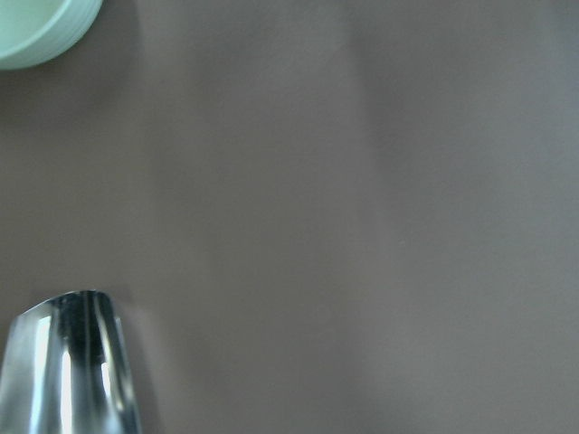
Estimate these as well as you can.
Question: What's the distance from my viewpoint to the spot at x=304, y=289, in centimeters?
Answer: It's 26.8cm away.

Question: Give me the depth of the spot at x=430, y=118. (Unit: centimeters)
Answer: It's roughly 25.9cm from the lens.

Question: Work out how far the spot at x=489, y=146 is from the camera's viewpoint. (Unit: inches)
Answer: It's about 10.1in away.

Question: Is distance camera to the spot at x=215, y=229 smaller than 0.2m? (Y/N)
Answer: N

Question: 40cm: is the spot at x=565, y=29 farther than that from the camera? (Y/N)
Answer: N

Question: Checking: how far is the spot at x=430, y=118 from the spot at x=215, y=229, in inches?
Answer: That's roughly 6.0in.

